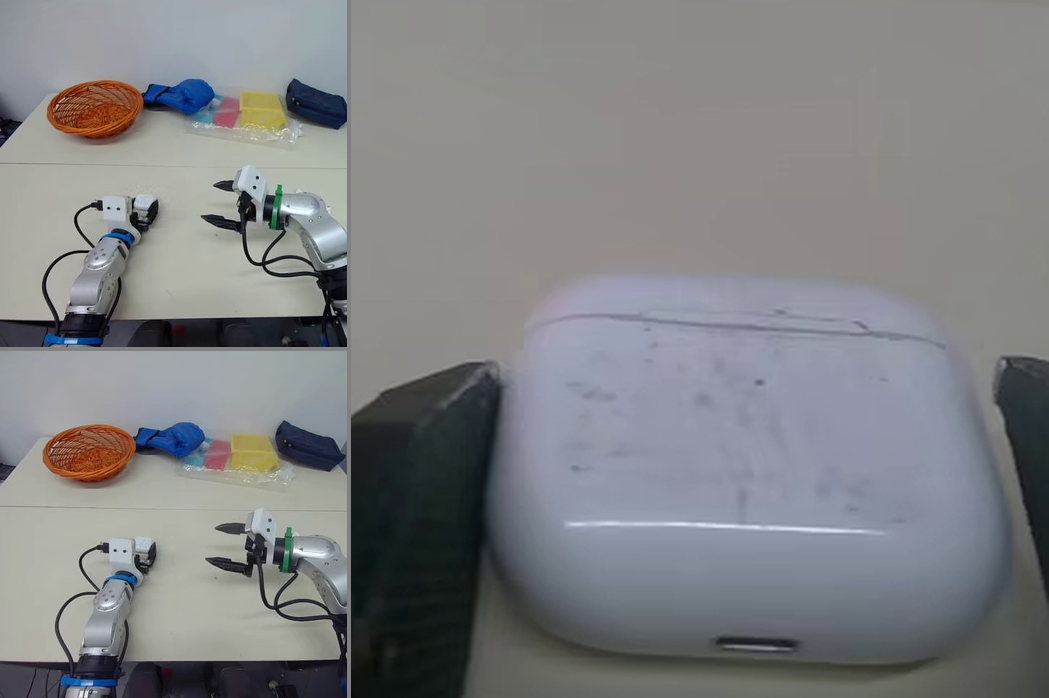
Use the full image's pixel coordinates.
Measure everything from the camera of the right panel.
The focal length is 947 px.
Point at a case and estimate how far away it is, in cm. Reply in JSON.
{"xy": [745, 468], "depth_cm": 8.9}
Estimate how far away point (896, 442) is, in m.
0.094
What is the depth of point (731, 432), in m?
0.092
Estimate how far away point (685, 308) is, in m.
0.104
